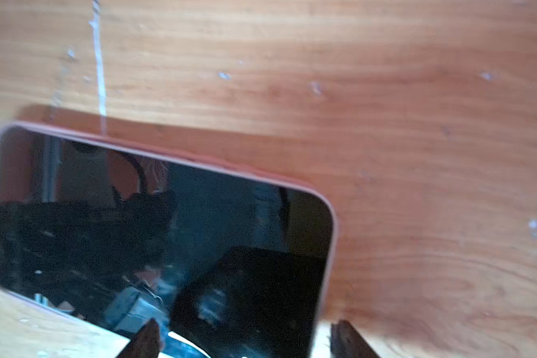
**Question:** what sideways move puts the gripper in line with the phone at column 128, row 236 (centimeters)? Roughly is fine. Just the number. Positive means left.
**Answer:** 5

**Question:** Is the phone at column 128, row 236 still farther away than 5cm along the line the tool tip is pointing?
**Answer:** No

